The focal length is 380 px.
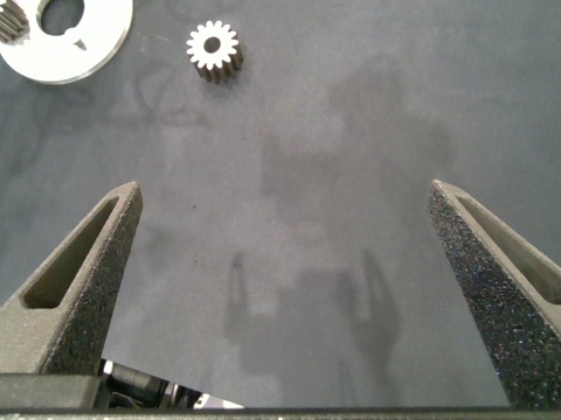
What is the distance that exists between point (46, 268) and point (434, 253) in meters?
0.27

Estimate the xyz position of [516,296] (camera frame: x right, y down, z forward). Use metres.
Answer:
(0.052, 0.019, 0.088)

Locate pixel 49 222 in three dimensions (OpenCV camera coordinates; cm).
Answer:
(-20.4, 1.1, 31.8)

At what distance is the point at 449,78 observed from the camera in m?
0.31

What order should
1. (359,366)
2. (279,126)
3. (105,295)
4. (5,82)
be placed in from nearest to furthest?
(105,295)
(359,366)
(279,126)
(5,82)

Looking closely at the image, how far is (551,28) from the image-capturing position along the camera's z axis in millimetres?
308

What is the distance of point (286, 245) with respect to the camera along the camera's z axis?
0.30 meters

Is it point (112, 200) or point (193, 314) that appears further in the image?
point (193, 314)

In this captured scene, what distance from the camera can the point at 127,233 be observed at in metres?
0.11

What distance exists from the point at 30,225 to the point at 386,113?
319 millimetres

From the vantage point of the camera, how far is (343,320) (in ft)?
0.95

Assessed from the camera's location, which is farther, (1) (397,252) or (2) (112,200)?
(1) (397,252)

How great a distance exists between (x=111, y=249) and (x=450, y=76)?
300 millimetres

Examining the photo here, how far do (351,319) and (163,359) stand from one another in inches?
5.98

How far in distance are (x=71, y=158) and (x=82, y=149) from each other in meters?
0.01

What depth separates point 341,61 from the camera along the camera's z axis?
317 millimetres

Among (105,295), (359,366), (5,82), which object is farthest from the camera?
(5,82)

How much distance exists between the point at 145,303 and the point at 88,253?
22.9 centimetres

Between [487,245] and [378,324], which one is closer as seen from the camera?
[487,245]

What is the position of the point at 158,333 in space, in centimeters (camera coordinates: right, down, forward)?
(-9.9, 10.0, 29.9)

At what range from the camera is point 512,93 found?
304mm

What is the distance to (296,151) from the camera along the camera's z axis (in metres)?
0.31

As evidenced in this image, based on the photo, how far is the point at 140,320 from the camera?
30.2 centimetres
